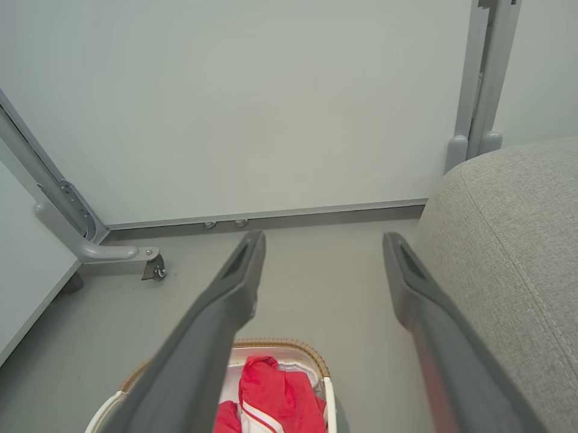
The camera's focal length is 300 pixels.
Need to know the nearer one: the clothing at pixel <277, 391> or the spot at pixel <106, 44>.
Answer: the clothing at pixel <277, 391>
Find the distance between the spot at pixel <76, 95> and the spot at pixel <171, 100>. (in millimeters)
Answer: 209 mm
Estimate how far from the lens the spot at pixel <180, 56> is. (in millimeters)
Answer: 568 mm
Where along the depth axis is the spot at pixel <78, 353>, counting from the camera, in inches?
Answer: 26.2 in
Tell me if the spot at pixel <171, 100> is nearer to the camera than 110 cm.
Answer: yes
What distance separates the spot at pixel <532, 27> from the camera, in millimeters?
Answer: 455 mm
